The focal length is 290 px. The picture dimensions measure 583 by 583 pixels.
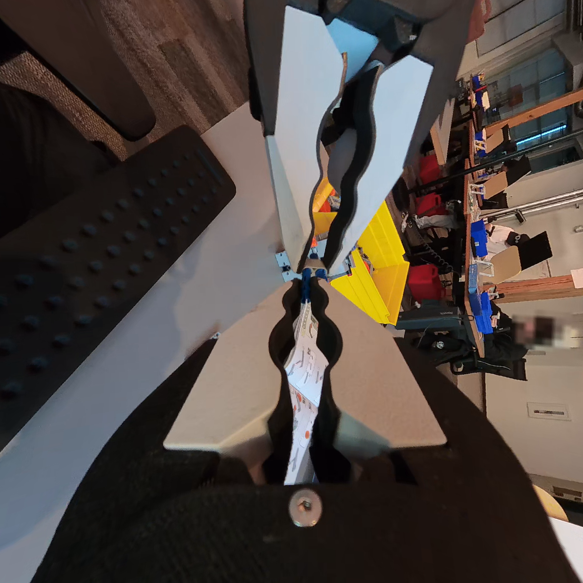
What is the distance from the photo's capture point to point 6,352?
0.716 ft

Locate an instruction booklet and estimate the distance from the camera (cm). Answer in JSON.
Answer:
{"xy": [307, 372], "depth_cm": 47.6}

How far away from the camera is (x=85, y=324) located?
256mm

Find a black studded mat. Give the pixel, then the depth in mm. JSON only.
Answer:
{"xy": [97, 243], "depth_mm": 274}

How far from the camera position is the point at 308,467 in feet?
1.544

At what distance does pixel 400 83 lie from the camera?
12.5 cm

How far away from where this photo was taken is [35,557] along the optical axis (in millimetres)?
222

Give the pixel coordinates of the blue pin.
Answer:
[304, 279]

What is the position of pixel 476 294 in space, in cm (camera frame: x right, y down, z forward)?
(137.9, 2.6, 204.4)

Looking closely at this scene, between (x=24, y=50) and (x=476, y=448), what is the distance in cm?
63.2

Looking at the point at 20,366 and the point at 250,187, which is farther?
the point at 250,187

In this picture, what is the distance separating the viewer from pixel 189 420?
6.9 cm

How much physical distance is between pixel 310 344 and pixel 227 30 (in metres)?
1.747

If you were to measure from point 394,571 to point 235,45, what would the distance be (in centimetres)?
201.3

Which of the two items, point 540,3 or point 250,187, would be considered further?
point 540,3

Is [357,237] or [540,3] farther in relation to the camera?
[540,3]

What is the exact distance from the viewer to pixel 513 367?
106.72 inches

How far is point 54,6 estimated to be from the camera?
384mm

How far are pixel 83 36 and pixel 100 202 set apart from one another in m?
0.278

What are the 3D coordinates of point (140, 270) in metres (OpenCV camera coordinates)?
(-0.148, -0.019, 0.298)
